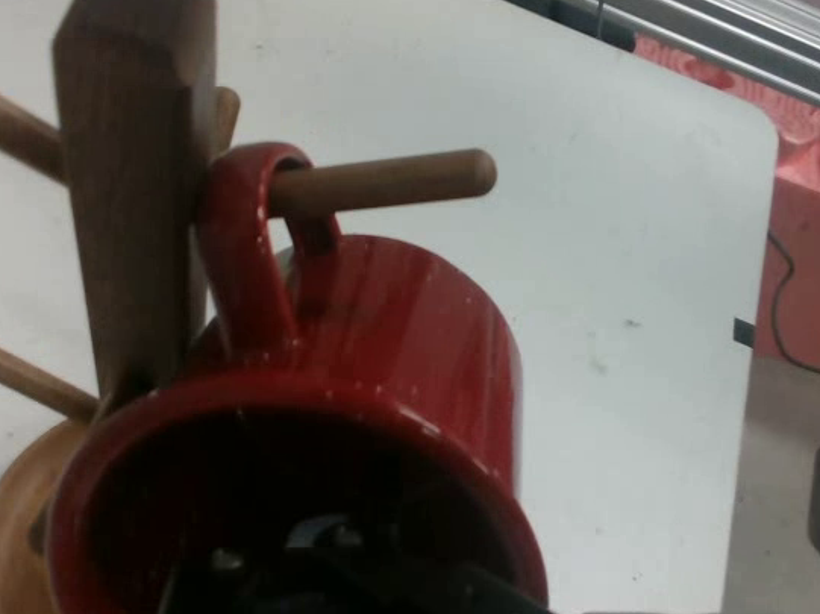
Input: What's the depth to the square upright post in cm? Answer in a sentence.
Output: The camera's distance to the square upright post comes out to 16.7 centimeters.
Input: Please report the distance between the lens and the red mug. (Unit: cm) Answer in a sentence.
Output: The distance between the lens and the red mug is 18.6 centimeters.
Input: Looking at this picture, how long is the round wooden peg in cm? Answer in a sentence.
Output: The longest visible dimension of the round wooden peg is 4.6 centimeters.
